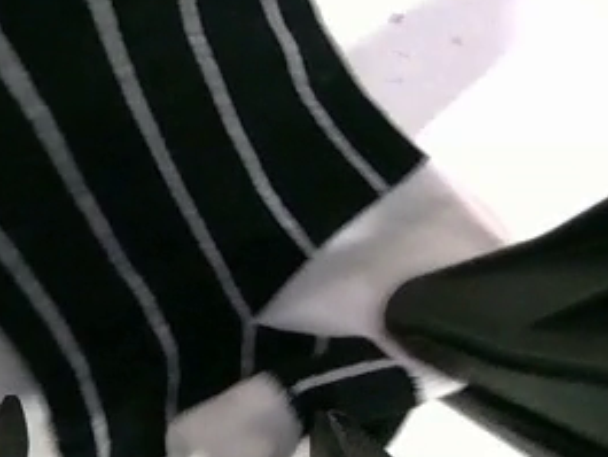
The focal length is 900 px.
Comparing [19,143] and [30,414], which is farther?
[30,414]

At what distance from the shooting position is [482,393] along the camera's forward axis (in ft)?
0.489

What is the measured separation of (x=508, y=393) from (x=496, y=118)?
10.5 centimetres

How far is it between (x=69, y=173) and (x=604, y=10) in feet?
0.534

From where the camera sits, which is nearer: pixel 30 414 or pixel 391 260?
pixel 30 414

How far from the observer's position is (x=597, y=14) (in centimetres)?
24.9

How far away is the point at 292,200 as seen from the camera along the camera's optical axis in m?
0.178

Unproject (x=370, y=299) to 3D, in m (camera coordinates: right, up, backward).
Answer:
(0.012, -0.014, -0.174)

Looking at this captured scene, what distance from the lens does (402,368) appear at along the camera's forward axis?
15.9 centimetres

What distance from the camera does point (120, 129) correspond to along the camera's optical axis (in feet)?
0.495

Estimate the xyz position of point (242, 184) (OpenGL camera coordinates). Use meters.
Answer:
(-0.012, 0.008, -0.171)

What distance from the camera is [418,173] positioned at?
0.190 m

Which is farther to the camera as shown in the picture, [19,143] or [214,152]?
[214,152]

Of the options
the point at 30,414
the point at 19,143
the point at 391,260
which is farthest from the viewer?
the point at 391,260

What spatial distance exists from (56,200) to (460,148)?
0.368 ft

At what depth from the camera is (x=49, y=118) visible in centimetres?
14.1

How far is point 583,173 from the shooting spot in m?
0.271

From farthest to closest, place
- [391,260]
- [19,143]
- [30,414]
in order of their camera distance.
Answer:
[391,260] → [30,414] → [19,143]

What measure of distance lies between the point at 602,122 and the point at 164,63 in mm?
157

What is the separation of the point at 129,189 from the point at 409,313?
0.177 ft

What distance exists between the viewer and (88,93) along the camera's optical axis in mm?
145

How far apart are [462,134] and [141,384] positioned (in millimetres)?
103

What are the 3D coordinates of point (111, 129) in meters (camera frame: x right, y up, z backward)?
(-0.032, 0.016, -0.150)
